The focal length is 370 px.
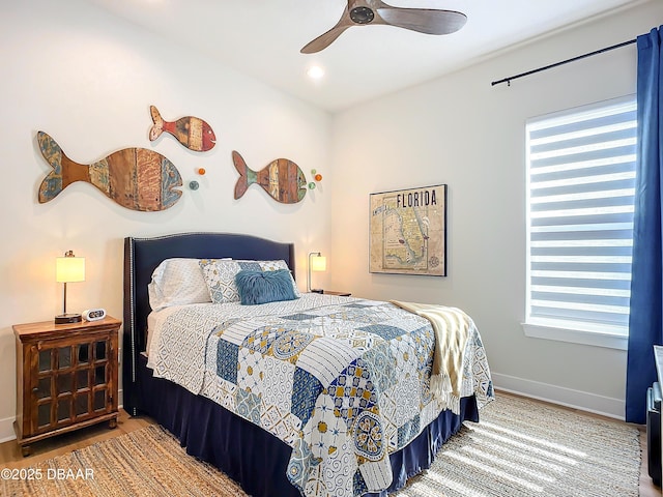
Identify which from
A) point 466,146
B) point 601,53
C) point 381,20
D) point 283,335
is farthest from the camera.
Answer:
point 466,146

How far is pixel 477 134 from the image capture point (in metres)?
3.53

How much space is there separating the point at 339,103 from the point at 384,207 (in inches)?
57.5

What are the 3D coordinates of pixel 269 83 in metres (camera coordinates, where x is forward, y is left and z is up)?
(4.03, 0.67, 1.81)

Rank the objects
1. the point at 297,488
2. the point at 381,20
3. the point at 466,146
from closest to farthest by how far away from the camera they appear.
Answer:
1. the point at 297,488
2. the point at 381,20
3. the point at 466,146

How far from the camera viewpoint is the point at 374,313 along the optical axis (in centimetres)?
238

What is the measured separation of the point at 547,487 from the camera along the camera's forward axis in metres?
1.91

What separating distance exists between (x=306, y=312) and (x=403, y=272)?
1848mm

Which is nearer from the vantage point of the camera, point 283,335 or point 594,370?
point 283,335

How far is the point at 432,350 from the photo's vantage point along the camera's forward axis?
212 centimetres

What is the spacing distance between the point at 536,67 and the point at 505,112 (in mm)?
409

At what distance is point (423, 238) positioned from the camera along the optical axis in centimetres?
387

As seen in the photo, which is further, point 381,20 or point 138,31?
point 138,31

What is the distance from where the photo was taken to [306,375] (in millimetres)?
1570

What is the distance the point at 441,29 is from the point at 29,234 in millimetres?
3043

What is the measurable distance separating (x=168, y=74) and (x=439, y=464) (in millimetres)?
3631

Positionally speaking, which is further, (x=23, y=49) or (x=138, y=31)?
(x=138, y=31)

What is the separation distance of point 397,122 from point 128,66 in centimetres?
266

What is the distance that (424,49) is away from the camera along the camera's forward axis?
3.29 meters

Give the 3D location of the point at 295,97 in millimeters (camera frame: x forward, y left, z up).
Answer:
(4367, 424, 1789)

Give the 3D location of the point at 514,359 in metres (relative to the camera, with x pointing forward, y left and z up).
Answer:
(3.27, -1.62, -0.99)

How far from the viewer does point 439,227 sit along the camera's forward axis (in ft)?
12.3

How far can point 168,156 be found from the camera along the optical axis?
3229mm
